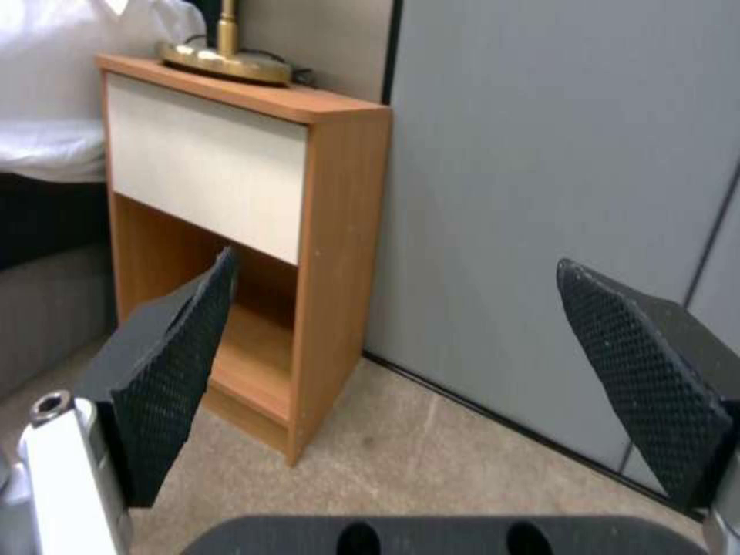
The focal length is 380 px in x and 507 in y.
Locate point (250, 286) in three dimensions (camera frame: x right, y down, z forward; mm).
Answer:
(-294, 16, 902)

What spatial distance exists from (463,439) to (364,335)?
0.274 m

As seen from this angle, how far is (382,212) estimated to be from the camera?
0.789 metres

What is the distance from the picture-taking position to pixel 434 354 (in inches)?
31.97

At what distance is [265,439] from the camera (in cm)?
63.0

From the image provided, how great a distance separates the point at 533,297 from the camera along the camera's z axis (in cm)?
70.5

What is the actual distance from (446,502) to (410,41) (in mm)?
611

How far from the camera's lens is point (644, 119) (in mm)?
581

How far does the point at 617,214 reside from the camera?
62.3 cm

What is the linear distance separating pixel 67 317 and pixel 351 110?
60.5 centimetres

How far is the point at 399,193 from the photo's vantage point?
0.765 meters

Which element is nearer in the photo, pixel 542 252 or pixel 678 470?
pixel 678 470

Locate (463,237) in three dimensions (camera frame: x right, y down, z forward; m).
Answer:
(0.178, -0.059, 0.732)

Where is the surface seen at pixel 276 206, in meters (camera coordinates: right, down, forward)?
(-0.129, -0.071, 0.503)

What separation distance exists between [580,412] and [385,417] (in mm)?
373

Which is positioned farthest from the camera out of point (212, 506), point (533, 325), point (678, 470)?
point (533, 325)

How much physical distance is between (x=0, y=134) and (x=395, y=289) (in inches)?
25.55

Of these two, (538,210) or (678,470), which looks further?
(538,210)

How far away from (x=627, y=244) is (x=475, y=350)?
0.304m

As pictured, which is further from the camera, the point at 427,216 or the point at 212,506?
the point at 427,216

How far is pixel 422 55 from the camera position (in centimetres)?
69.1

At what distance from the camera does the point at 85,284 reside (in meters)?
0.710

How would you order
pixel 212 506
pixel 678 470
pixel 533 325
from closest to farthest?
pixel 678 470 → pixel 212 506 → pixel 533 325
